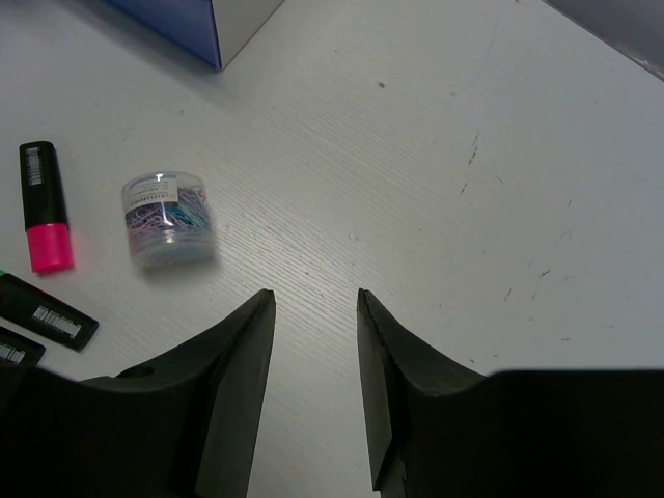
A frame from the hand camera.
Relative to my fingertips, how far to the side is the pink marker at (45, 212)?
left: 20.8 cm

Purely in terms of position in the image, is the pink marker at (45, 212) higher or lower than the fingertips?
higher

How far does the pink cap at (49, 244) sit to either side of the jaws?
left: 20.1 cm

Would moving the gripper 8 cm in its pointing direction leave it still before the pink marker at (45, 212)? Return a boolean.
true

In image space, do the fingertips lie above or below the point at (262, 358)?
above

